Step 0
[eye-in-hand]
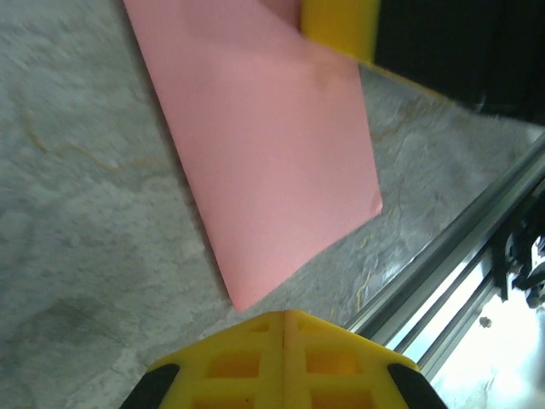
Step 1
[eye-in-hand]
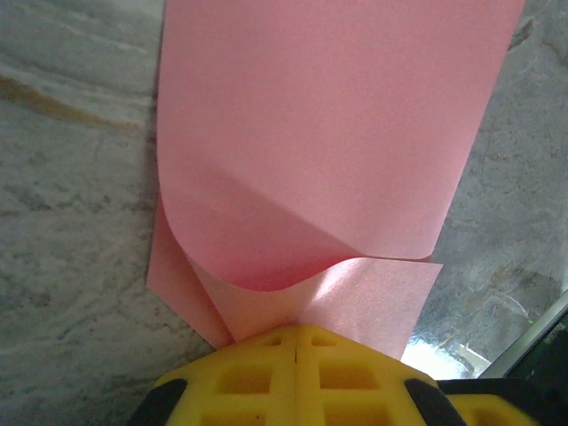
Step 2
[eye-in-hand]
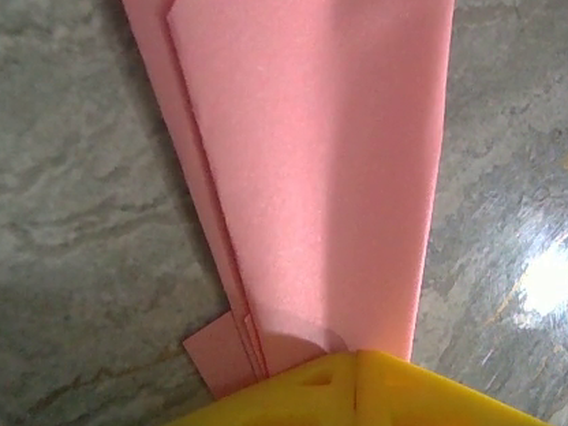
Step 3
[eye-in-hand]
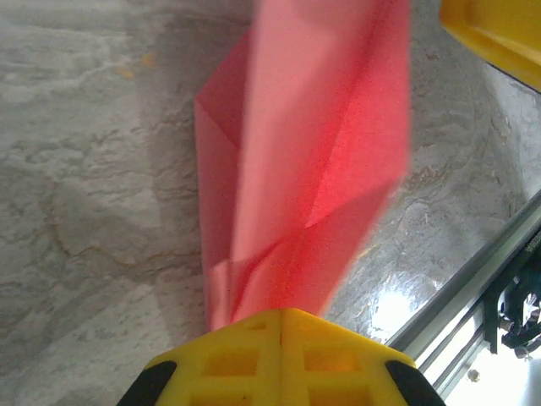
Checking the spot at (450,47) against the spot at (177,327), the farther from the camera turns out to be the spot at (450,47).
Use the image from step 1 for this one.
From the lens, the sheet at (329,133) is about 0.08 m away.
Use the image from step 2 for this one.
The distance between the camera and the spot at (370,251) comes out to 0.09 m.
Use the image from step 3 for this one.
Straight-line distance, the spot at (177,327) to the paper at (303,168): 0.07 m.
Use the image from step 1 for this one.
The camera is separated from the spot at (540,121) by 0.15 m.
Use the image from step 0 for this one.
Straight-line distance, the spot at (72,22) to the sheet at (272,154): 0.07 m.
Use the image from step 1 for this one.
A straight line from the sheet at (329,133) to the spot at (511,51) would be 0.08 m long.
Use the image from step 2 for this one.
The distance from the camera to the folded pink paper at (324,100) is 0.08 m.
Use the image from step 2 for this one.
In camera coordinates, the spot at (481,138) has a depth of 0.10 m.
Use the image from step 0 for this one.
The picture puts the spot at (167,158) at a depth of 0.11 m.
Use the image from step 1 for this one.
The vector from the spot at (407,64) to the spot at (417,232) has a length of 0.06 m.
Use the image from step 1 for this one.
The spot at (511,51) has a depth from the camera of 0.12 m.
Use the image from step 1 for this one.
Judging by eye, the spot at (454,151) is 0.12 m from the camera.
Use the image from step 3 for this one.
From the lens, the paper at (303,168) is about 0.13 m away.
